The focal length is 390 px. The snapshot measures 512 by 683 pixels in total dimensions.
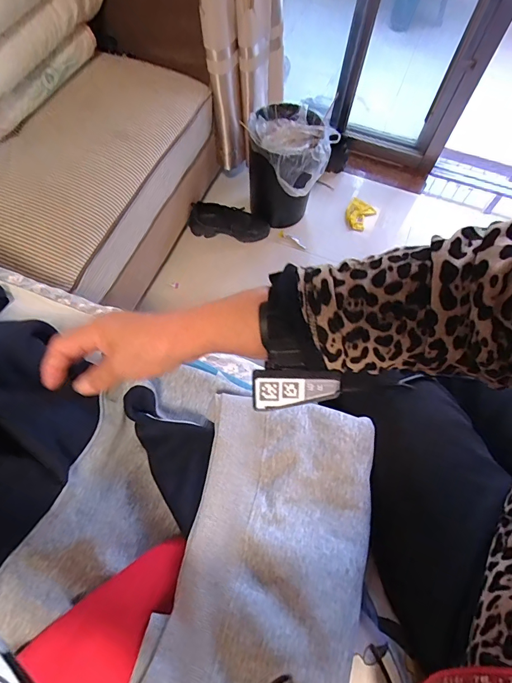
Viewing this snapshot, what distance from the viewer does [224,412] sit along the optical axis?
44.9cm

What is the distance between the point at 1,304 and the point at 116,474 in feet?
1.00

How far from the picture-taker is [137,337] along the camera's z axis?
307 millimetres

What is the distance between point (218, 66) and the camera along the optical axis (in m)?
1.01

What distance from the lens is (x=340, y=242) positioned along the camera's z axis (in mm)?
1260

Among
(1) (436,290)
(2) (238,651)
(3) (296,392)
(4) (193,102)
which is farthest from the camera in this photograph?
(4) (193,102)

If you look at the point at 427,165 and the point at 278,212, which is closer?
the point at 278,212

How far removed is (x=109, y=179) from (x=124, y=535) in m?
0.77

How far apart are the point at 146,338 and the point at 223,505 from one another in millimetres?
204

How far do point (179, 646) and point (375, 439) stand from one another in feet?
0.91

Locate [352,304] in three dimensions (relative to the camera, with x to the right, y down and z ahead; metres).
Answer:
(0.066, -0.025, 0.264)

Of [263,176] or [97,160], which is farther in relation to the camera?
[263,176]

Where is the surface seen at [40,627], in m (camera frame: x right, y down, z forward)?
(-0.193, 0.257, 0.347)

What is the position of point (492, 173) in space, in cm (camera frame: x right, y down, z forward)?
(96.9, -68.9, 158.9)

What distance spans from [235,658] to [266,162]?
1.09 meters

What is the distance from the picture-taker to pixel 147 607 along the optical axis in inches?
14.62

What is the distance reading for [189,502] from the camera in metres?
0.42

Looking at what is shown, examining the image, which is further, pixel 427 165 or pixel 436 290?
pixel 427 165

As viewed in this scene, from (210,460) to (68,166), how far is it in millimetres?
746

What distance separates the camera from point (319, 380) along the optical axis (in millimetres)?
294

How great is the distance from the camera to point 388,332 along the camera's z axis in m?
0.27

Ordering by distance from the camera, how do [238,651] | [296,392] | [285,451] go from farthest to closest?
[285,451] > [238,651] > [296,392]

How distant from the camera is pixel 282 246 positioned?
4.077ft
